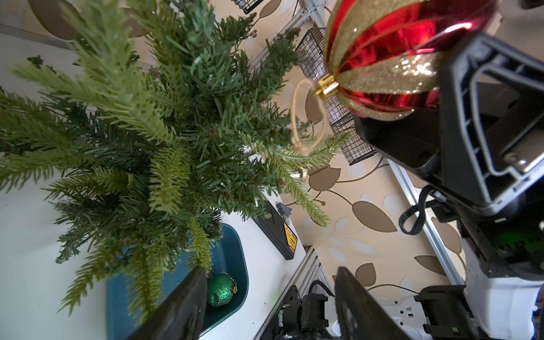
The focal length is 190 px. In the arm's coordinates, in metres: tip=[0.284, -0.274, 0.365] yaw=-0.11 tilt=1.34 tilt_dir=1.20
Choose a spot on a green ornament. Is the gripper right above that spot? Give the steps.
Green ornament: at (221, 287)
Going straight down, the gripper lands at: (86, 329)
Error right in the picture ≈ 0.176 m
Error up in the picture ≈ 0.071 m
Picture right, in the arm's axes = (cos(yaw), sin(yaw)) = (cos(-0.11), sin(-0.11)) = (0.994, -0.110)
Picture up, in the arm's axes = (-sin(yaw), cos(yaw)) = (0.110, 0.994)
Move = error right × picture right + error up × picture up = 0.176 × (0.994, -0.110) + 0.071 × (0.110, 0.994) = (0.183, 0.051) m
Goal = tip + move = (0.284, -0.274) + (0.183, 0.051) = (0.467, -0.223) m
Distance to move = √(0.183² + 0.051²) = 0.190 m
Lined up (within 0.02 m)? 0.190 ≥ 0.02, so no
